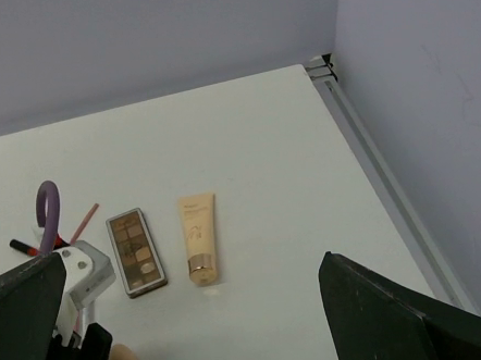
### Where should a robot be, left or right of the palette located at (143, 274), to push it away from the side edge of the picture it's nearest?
left

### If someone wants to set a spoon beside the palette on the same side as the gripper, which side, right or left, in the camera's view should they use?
right

